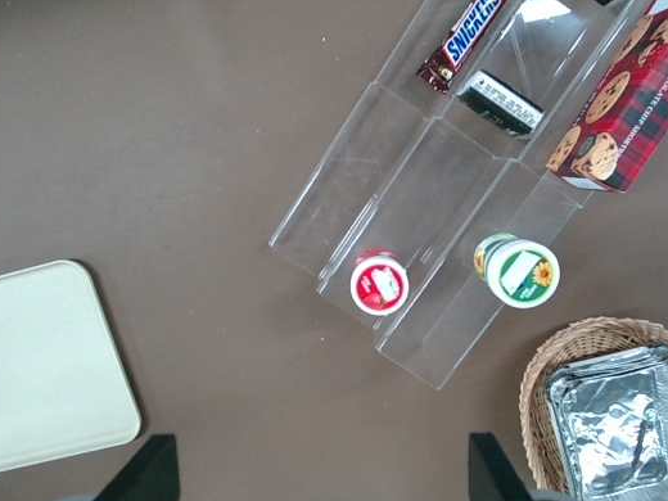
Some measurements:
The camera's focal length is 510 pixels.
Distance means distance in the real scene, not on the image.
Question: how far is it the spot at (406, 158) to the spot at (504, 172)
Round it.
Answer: 14cm

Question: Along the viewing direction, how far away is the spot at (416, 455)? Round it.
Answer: 65cm

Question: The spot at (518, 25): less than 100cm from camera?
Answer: yes

